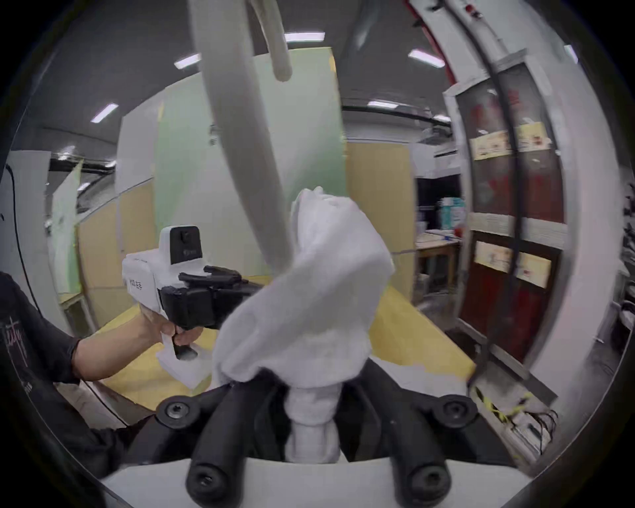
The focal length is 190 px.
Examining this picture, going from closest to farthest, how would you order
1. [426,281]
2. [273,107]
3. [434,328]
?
[434,328], [273,107], [426,281]

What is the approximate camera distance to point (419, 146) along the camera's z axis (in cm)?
430.8

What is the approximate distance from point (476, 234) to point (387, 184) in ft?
1.839

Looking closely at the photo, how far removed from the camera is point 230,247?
917 mm

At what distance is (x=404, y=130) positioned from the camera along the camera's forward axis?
415.3 cm

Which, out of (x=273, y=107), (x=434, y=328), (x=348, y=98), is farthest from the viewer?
(x=348, y=98)

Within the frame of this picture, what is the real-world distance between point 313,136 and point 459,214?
4.861 feet

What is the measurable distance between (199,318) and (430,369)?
36.7 cm

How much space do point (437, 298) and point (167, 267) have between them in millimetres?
2077

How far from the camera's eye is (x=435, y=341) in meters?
0.327

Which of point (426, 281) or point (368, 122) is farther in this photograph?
point (368, 122)

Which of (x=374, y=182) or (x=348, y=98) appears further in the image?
(x=348, y=98)

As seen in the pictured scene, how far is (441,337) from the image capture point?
33.3cm

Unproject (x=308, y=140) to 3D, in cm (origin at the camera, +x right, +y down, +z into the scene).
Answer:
(-4.7, -58.1, 84.0)

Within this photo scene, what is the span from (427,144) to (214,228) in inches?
234.65

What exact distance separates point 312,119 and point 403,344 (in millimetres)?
1032

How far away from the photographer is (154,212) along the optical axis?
0.830 metres

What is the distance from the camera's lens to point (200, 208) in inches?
33.95

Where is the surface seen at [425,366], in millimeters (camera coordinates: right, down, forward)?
(200, 208, 270)

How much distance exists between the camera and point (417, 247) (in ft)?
3.660

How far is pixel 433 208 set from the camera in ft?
8.336

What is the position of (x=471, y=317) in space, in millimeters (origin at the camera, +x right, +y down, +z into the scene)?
(899, 366, 812)

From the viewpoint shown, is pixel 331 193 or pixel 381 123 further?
pixel 381 123
